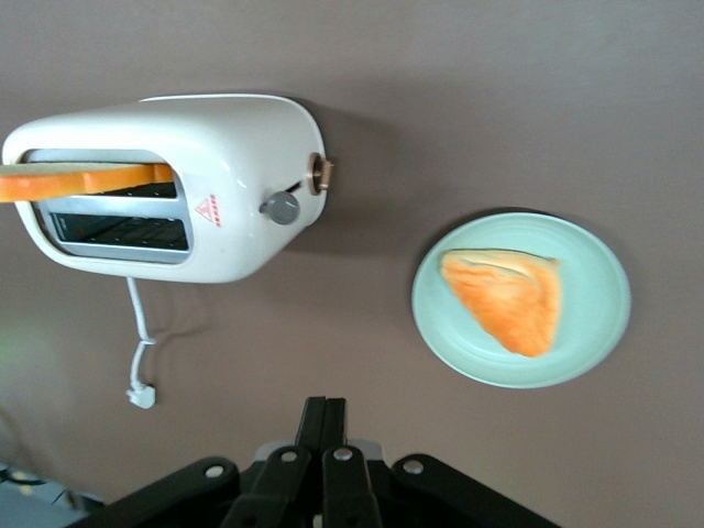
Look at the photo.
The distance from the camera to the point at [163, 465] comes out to 75 cm.
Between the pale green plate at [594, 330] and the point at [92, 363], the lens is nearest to the pale green plate at [594, 330].
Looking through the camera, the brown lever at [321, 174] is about 39 cm away.
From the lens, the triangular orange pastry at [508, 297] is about 39 cm away.
